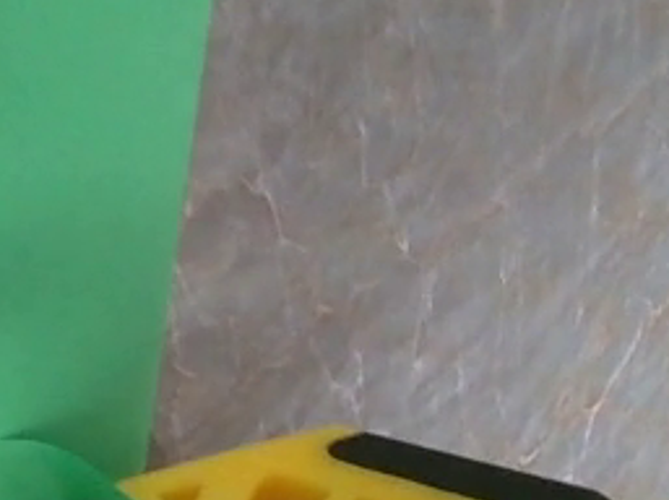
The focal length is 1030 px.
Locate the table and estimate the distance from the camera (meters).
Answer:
[553, 84], 0.237 meters

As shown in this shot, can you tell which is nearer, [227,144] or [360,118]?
[227,144]

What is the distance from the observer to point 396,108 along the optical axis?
18.7cm

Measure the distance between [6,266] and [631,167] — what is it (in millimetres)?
204

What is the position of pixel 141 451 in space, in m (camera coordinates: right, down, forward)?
(-0.029, 0.031, 0.152)

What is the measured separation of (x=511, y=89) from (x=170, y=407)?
104 millimetres

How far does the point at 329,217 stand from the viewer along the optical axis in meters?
0.179

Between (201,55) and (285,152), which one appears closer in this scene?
(201,55)

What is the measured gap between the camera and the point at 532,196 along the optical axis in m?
0.243

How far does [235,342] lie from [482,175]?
77 mm

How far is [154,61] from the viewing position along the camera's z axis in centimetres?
13.5

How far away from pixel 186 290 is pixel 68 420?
2.7cm

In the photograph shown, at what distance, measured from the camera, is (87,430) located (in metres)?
0.141

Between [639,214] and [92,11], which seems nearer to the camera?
[92,11]

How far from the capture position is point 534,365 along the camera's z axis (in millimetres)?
275

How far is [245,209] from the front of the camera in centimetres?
16.0

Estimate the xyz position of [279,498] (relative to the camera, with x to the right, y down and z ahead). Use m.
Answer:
(-0.007, 0.034, 0.140)

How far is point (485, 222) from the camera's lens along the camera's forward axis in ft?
0.750
